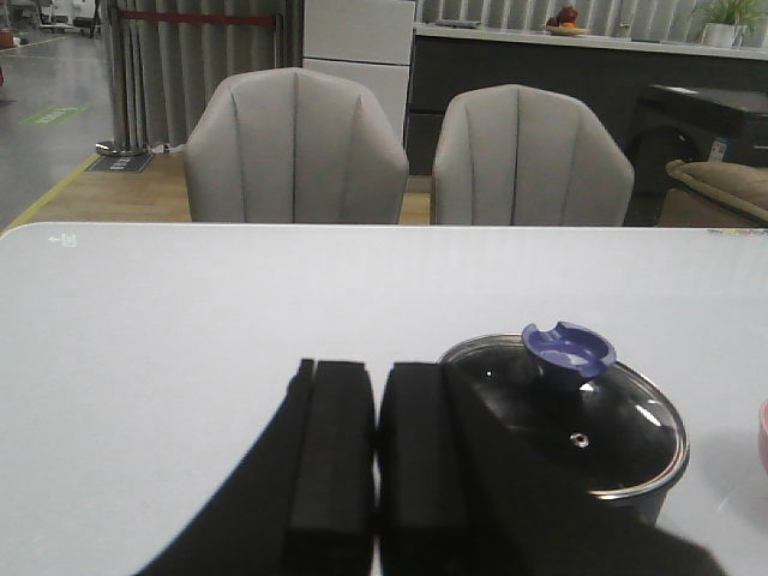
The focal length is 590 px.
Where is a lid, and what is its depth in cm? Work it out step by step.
Pixel: (612, 429)
Edge pixels: (486, 336), (676, 479)
Apparent span = √((676 − 486)² + (479 − 336)²) = 238 px
Actual span ≈ 16.6 cm
Depth = focal length × actual span ÷ apparent span = 590 × 16.6 ÷ 238 = 41.2 cm
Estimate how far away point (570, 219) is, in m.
1.301
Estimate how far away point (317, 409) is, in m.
0.098
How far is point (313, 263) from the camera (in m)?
0.800
